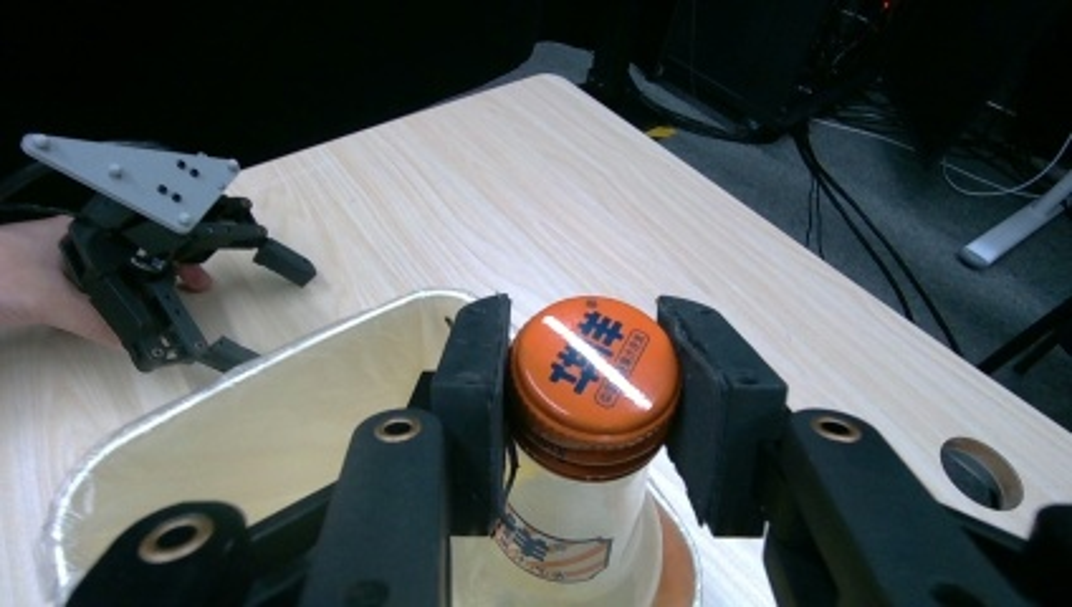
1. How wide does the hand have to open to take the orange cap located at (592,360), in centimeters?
2.5
